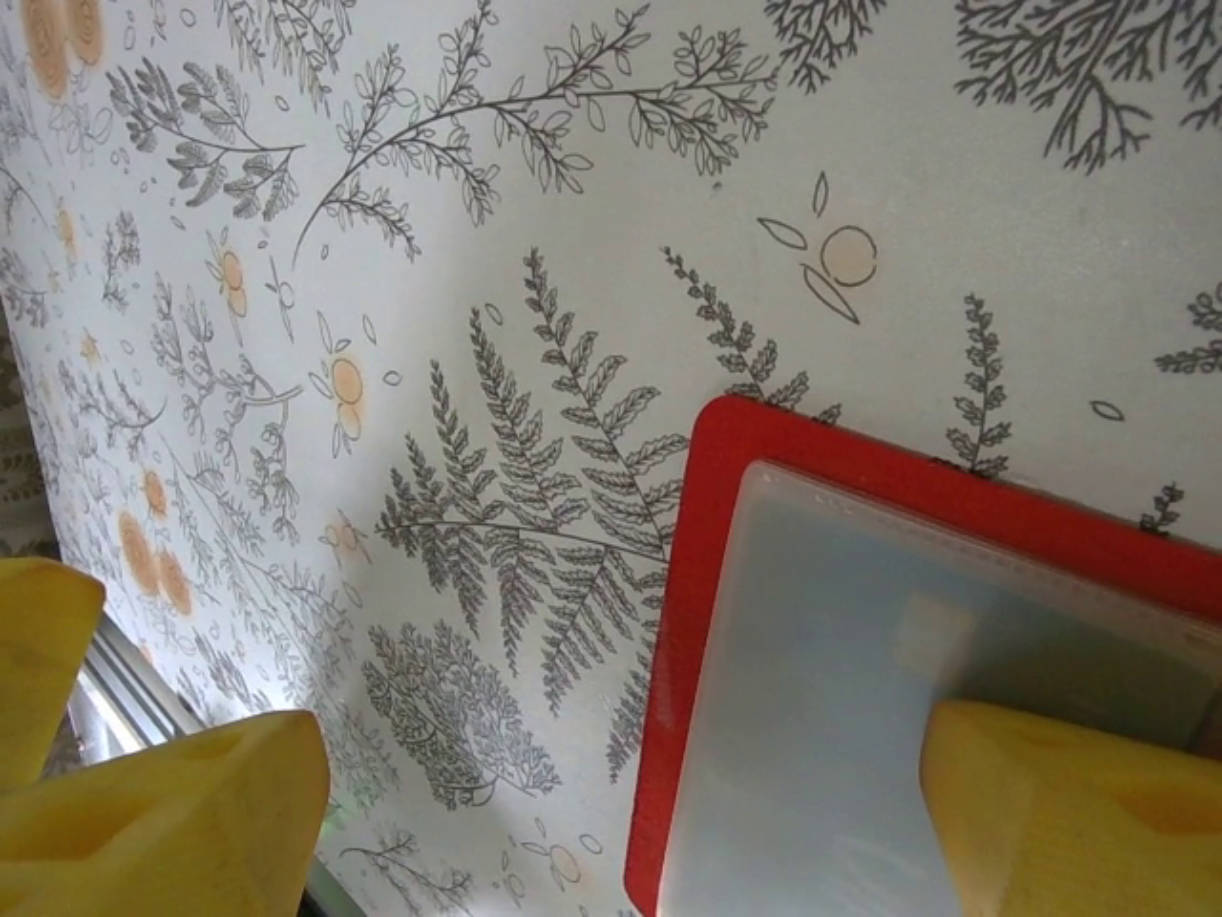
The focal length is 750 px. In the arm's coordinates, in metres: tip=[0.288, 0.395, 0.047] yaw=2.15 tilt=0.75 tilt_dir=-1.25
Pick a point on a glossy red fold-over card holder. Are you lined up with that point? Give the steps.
Glossy red fold-over card holder: pixel (669, 631)
Spot straight below the gripper: (741, 658)
Offset right in the picture ≈ -0.015 m
Offset up in the picture ≈ -0.001 m
Picture right, in the arm's axes = (cos(yaw), sin(yaw)) = (cos(2.15), sin(2.15)) = (-0.547, 0.837)
Picture up, in the arm's axes = (-sin(yaw), cos(yaw)) = (-0.837, -0.547)
Move = offset right · picture right + offset up · picture up = -0.015 · (-0.547, 0.837) + (-0.001) · (-0.837, -0.547) = (0.009, -0.012) m
Target = tip + move = (0.288, 0.395) + (0.009, -0.012) = (0.297, 0.383) m
Length of the move = √(0.009² + (-0.012)²) = 0.015 m
Lined up (within 0.02 m)? 0.015 < 0.02, so yes
